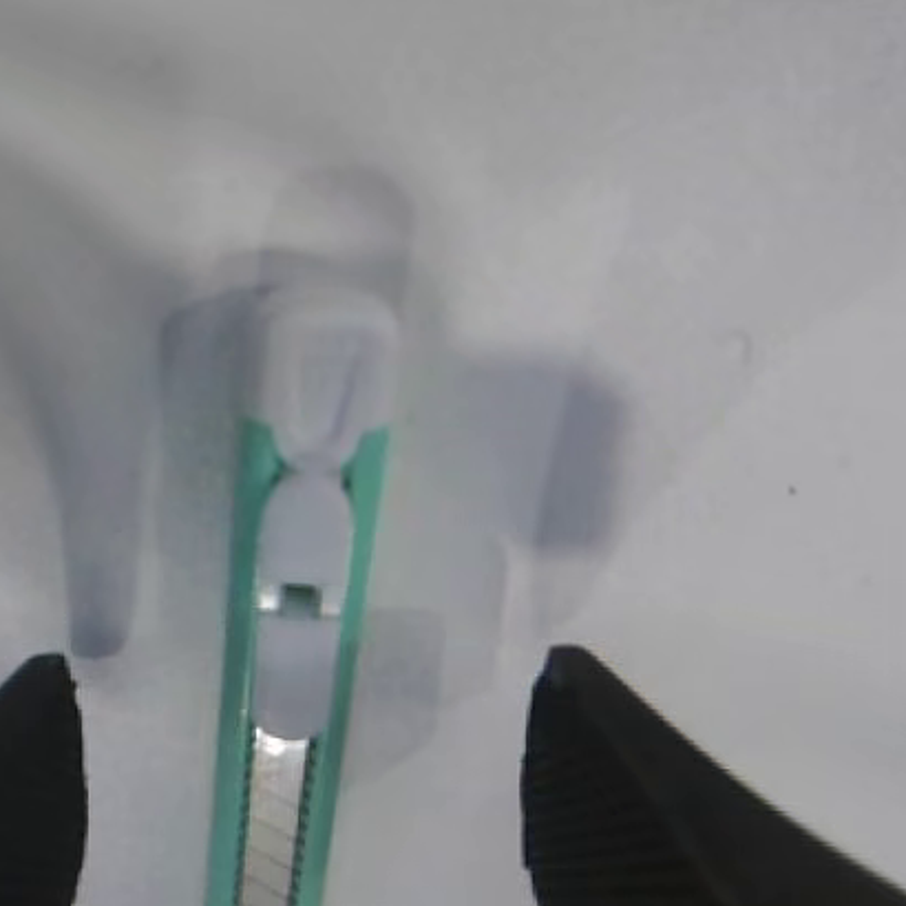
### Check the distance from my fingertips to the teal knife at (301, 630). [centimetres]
Approximately 0.8 centimetres.

